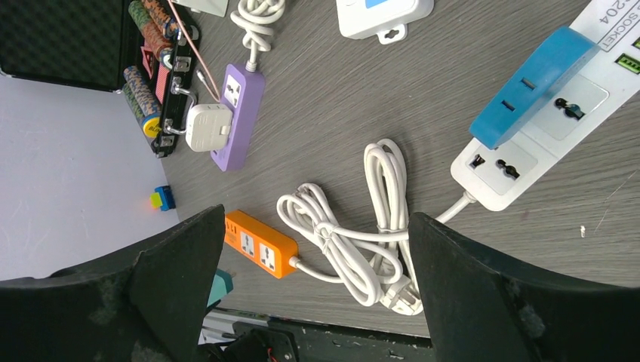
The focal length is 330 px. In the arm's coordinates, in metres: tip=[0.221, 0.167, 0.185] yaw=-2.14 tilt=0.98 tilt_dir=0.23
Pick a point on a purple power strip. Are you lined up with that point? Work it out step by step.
Purple power strip: pixel (243, 90)
Where the gripper would land if it went straight down: (456, 171)
Offset right in the picture: about -0.282 m
Offset up in the picture: about 0.058 m
Picture right, in the arm's axes = (cos(yaw), sin(yaw)) = (cos(-2.14), sin(-2.14)) = (-0.539, -0.842)
Picture up, in the arm's axes = (-sin(yaw), cos(yaw)) = (0.842, -0.539)
Move = offset right * picture right + offset up * picture up = -0.282 * (-0.539, -0.842) + 0.058 * (0.842, -0.539) = (0.201, 0.206) m
Target = tip + move = (0.221, 0.167) + (0.201, 0.206) = (0.422, 0.373) m
Length of the move = sqrt(0.201^2 + 0.206^2) = 0.288 m
Lined up (within 0.02 m)? 0.288 >= 0.02, so no
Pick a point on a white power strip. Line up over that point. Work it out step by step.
White power strip: pixel (603, 86)
Where the gripper would land if it went straight down: (456, 171)
Offset right in the picture: about 0.075 m
Offset up in the picture: about 0.061 m
Picture right, in the arm's axes = (cos(yaw), sin(yaw)) = (cos(-2.14), sin(-2.14)) = (-0.539, -0.842)
Picture up, in the arm's axes = (-sin(yaw), cos(yaw)) = (0.842, -0.539)
Move = offset right * picture right + offset up * picture up = 0.075 * (-0.539, -0.842) + 0.061 * (0.842, -0.539) = (0.011, -0.096) m
Target = tip + move = (0.221, 0.167) + (0.011, -0.096) = (0.232, 0.071) m
Length of the move = sqrt(0.011^2 + (-0.096)^2) = 0.097 m
Lined up to begin with (within 0.02 m)? 0.097 >= 0.02, so no
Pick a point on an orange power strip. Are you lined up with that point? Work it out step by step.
Orange power strip: pixel (260, 243)
Where the gripper would land if it went straight down: (456, 171)
Offset right in the picture: about -0.265 m
Offset up in the picture: about -0.150 m
Picture right, in the arm's axes = (cos(yaw), sin(yaw)) = (cos(-2.14), sin(-2.14)) = (-0.539, -0.842)
Picture up, in the arm's axes = (-sin(yaw), cos(yaw)) = (0.842, -0.539)
Move = offset right * picture right + offset up * picture up = -0.265 * (-0.539, -0.842) + (-0.150) * (0.842, -0.539) = (0.017, 0.304) m
Target = tip + move = (0.221, 0.167) + (0.017, 0.304) = (0.238, 0.471) m
Length of the move = sqrt(0.017^2 + 0.304^2) = 0.304 m
Lined up (within 0.02 m)? 0.304 >= 0.02, so no
